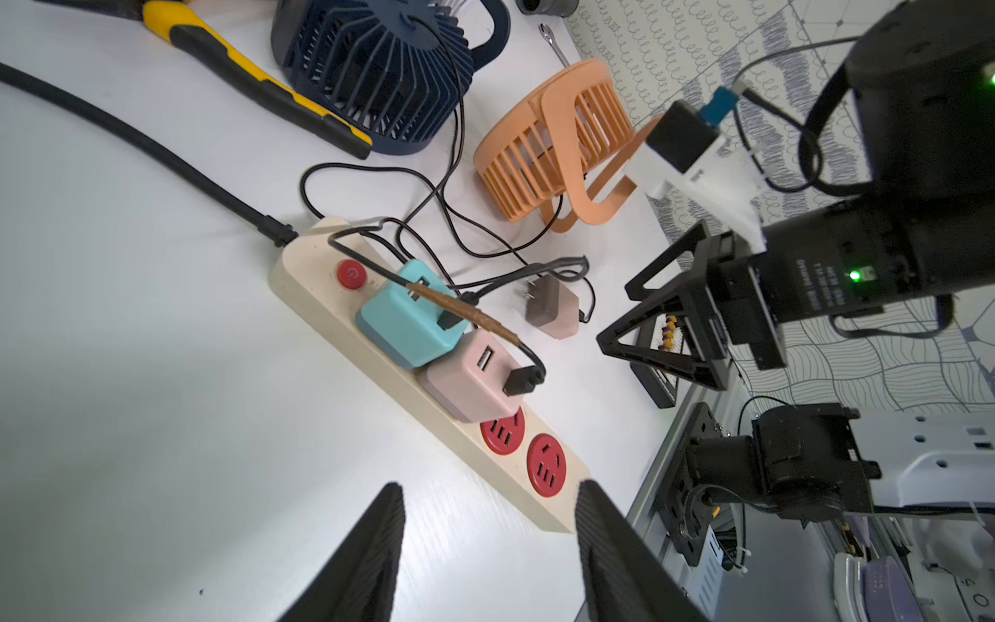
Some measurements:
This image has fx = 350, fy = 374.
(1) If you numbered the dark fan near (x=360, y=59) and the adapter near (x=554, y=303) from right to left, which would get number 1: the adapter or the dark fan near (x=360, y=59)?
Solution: the adapter
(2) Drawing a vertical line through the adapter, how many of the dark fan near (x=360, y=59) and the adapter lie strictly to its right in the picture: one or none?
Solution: none
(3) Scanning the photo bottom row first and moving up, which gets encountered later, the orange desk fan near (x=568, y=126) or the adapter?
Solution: the orange desk fan
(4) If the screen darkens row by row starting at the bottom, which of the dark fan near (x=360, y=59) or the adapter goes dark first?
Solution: the adapter
